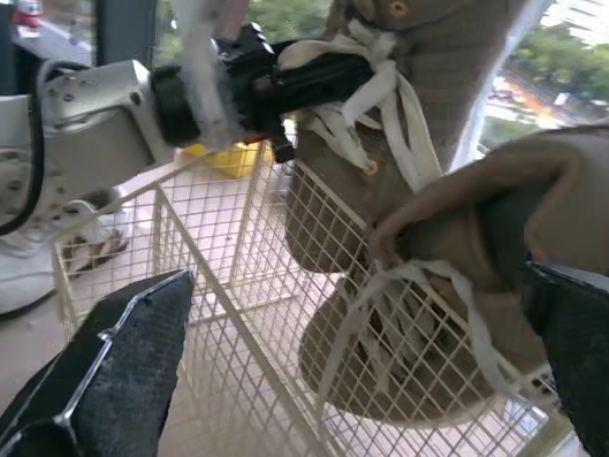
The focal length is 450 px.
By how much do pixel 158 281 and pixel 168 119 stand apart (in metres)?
0.192

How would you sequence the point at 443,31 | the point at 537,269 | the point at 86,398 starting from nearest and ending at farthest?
the point at 86,398, the point at 537,269, the point at 443,31

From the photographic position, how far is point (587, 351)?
0.076m

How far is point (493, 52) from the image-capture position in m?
0.209

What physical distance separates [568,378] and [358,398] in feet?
0.629

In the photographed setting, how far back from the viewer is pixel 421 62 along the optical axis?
0.225m

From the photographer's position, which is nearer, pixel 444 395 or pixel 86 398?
pixel 86 398

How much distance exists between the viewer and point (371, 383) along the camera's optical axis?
0.248 m

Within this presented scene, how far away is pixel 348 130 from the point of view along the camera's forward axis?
0.251 metres

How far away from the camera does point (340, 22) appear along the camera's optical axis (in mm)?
245

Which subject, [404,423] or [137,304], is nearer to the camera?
[137,304]

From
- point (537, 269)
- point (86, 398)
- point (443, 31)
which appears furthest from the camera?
point (443, 31)

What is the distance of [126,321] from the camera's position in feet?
0.233

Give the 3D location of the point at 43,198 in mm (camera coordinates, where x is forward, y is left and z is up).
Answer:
(250, 143, 16)

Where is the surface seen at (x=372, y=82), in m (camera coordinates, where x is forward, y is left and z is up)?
(0.237, -0.036, 0.077)

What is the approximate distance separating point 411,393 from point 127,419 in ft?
0.621

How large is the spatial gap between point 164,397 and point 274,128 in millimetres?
202

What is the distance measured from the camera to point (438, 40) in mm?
215

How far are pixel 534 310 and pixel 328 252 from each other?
18.9cm

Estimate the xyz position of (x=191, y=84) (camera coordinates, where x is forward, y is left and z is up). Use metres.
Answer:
(0.246, 0.061, 0.078)

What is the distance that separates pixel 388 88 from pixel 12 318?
13.33 inches

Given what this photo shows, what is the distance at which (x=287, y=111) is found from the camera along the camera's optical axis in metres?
0.257

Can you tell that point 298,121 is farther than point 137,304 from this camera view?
Yes
